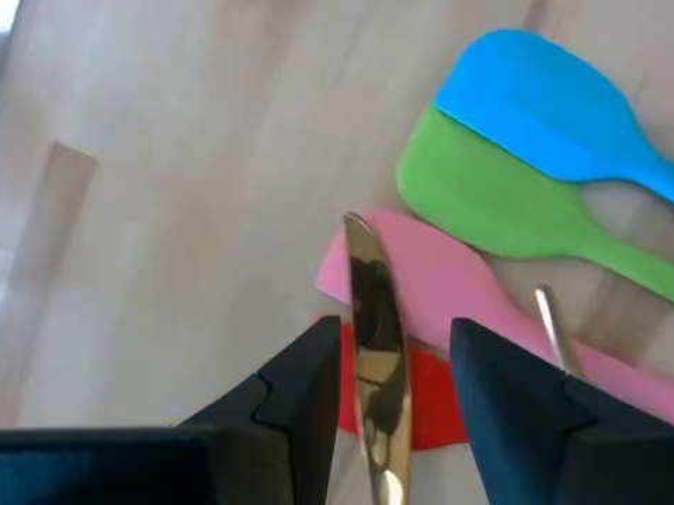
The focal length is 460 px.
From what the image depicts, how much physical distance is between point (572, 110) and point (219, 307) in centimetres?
14.7

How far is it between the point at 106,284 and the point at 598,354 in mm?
192

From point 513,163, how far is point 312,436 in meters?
0.12

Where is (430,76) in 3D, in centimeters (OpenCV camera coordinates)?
(3.3, -6.3, 16.1)

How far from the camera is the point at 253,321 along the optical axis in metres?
0.18

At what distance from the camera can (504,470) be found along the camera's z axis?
7.5 centimetres

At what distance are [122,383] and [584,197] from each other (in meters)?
0.19

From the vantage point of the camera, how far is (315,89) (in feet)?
0.56

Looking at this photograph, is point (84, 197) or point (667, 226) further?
point (84, 197)

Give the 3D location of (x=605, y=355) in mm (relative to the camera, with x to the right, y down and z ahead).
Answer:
(93, 36, 152)

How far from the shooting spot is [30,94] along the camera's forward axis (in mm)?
195

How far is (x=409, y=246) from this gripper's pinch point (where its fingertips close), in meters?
0.06

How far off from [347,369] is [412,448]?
38 millimetres

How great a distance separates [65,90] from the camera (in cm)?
19.1

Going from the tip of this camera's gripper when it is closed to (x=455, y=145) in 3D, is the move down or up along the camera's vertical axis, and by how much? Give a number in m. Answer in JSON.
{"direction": "up", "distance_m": 0.057}

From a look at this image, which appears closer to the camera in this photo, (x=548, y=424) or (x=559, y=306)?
(x=548, y=424)

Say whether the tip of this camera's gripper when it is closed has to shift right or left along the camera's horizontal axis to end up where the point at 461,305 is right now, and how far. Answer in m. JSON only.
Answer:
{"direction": "right", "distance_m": 0.030}

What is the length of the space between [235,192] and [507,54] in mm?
110

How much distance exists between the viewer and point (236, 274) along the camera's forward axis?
0.591ft

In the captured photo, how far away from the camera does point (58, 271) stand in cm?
19.7

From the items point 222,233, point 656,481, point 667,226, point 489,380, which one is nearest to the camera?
point 656,481

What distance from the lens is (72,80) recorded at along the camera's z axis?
0.625 ft

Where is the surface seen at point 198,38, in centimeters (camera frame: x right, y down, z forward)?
(-5.3, -8.3, 17.8)

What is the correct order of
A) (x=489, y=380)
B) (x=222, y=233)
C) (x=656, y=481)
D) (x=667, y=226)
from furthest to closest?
(x=222, y=233) > (x=667, y=226) > (x=489, y=380) > (x=656, y=481)

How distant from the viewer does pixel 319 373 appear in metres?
0.08

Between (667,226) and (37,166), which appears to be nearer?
(667,226)

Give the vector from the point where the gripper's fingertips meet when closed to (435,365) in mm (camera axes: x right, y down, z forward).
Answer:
(22, 21, 55)
